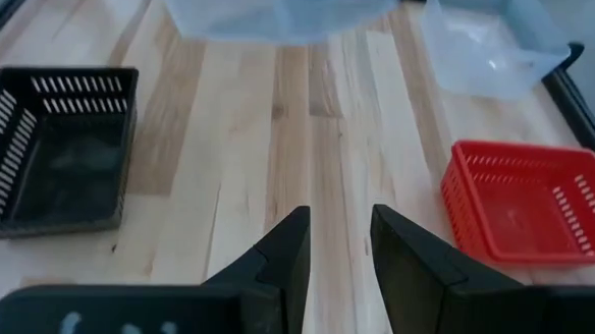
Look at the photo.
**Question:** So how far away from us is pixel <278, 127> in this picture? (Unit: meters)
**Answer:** Approximately 0.371 m.

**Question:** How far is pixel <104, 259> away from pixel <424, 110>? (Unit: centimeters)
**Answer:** Approximately 37.9 cm.

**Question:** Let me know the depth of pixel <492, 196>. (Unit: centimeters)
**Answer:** Estimated at 34.7 cm.

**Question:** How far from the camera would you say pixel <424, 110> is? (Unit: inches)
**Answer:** Its depth is about 16.5 in.

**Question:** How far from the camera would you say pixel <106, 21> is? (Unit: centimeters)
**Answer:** It's 43.6 cm away.

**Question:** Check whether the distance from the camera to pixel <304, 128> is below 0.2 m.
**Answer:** no

